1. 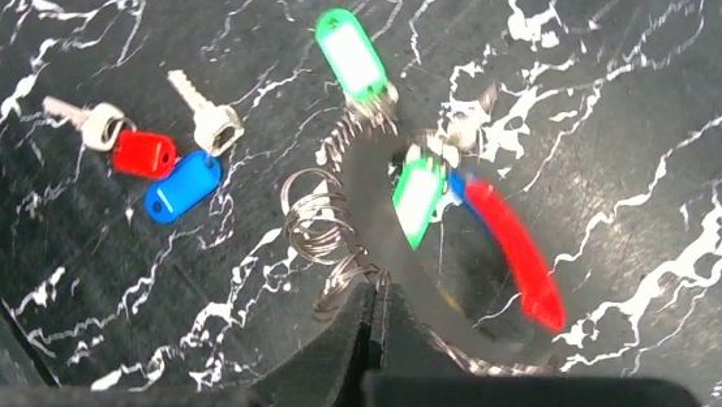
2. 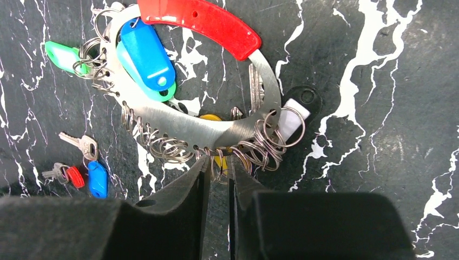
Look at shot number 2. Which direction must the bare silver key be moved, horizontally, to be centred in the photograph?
right
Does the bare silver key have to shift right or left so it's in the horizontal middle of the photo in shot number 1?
right
